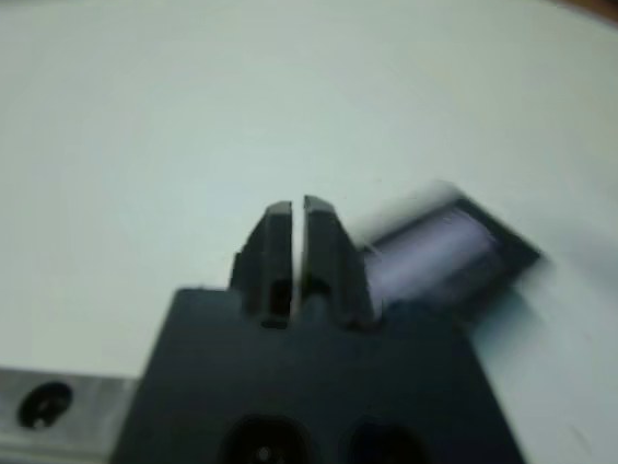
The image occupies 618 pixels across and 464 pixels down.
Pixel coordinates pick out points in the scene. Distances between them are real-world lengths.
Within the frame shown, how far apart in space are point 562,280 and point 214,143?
22.1 centimetres

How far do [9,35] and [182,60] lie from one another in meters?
0.195

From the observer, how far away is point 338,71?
31.1 centimetres

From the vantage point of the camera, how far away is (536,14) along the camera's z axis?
20.39 inches

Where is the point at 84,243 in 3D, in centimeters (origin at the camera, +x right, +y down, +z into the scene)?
(-11.4, 0.6, 15.9)

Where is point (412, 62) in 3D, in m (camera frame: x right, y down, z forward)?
(0.106, -0.173, 0.337)

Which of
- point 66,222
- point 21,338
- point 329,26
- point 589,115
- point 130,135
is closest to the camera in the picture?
point 21,338

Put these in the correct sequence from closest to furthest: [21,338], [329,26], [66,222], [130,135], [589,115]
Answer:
[21,338] → [66,222] → [130,135] → [589,115] → [329,26]

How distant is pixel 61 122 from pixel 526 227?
0.314 m

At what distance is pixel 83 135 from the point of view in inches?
8.46

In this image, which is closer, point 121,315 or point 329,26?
point 121,315

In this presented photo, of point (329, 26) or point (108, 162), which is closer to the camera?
point (108, 162)

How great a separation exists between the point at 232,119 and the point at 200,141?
35mm

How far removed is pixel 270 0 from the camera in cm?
43.4

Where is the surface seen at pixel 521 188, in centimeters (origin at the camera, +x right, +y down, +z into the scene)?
(13.9, -2.8, 21.8)

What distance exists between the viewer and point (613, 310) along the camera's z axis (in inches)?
6.38

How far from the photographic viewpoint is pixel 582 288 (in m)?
0.169

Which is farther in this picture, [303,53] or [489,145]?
[303,53]

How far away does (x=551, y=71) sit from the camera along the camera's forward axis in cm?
35.6

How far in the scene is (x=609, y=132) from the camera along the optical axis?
27.8 centimetres

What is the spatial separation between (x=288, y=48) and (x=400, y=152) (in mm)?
190

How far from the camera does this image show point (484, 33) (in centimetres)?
41.9

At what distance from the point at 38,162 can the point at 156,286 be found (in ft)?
0.422
